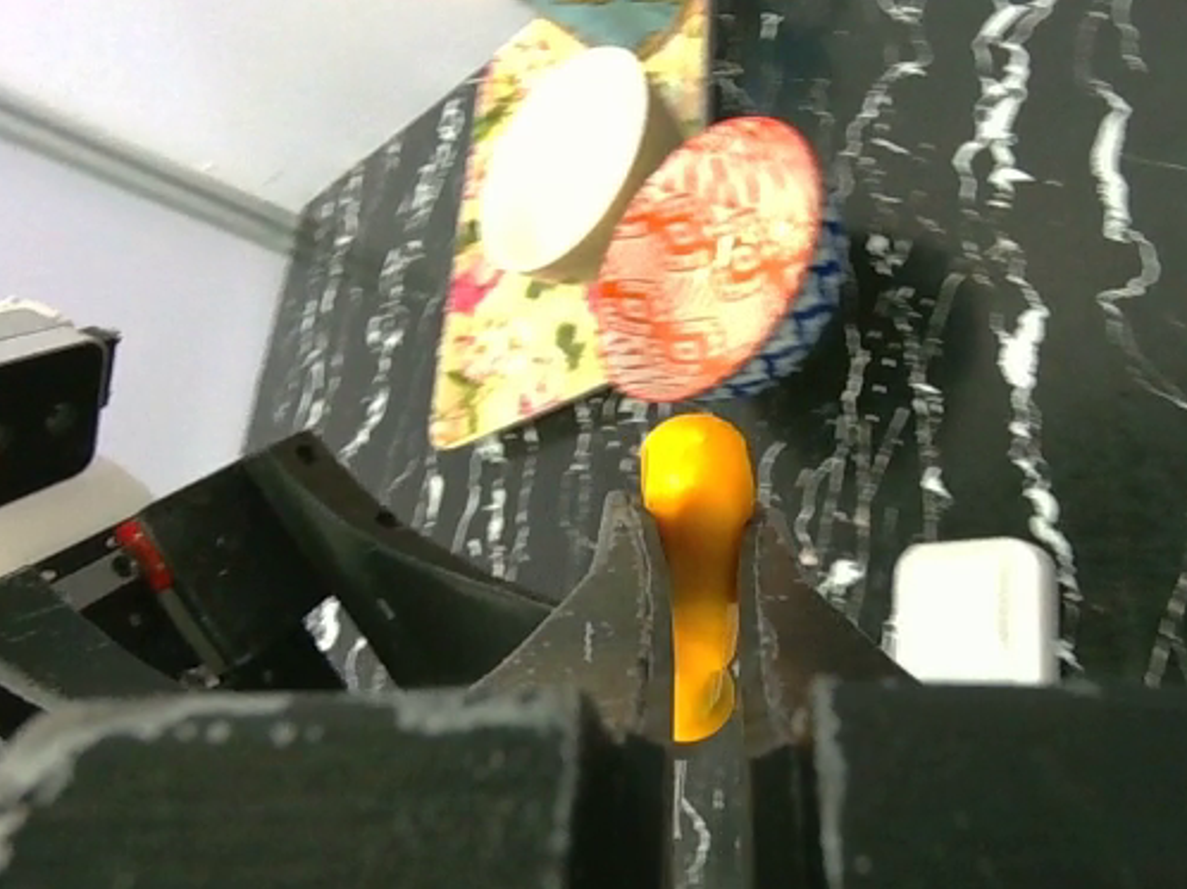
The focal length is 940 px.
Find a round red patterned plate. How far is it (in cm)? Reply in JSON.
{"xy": [713, 241], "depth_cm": 40.7}
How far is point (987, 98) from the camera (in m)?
0.36
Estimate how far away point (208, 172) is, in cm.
85.0
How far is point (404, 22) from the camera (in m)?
0.67
